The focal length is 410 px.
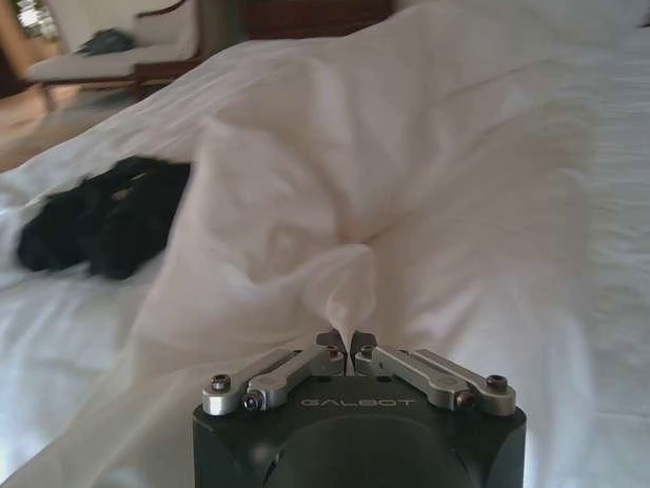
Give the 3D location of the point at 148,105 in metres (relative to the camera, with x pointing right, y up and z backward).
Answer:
(-0.498, 0.389, -1.156)

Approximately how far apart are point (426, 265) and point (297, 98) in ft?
0.612

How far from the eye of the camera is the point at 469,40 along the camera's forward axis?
20.43 inches

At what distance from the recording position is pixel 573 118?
59.4 centimetres

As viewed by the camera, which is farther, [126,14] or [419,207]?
[126,14]

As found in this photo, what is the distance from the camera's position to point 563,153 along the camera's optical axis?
49.2 cm

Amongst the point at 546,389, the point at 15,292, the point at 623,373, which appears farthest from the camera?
the point at 15,292

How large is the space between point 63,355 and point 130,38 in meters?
4.077

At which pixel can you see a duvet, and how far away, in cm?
(413,200), 44.7 cm

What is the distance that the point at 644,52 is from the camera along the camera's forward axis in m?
1.187

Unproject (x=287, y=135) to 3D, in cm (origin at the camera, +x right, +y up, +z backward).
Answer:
(-3.1, 8.7, -33.2)

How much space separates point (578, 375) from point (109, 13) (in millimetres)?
4529

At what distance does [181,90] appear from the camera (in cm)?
124.1

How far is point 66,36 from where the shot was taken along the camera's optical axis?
388.8 cm

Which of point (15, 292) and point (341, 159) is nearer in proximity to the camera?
point (341, 159)

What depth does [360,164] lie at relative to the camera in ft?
1.221

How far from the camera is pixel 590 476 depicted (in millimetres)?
312

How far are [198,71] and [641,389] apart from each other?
4.895 feet
